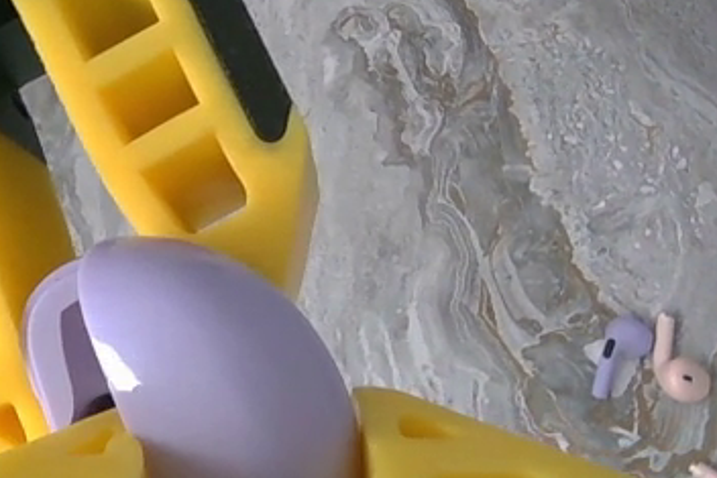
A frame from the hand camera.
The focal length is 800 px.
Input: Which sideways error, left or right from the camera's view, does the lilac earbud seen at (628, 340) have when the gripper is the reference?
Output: right
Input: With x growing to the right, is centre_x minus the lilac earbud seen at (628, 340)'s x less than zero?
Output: yes
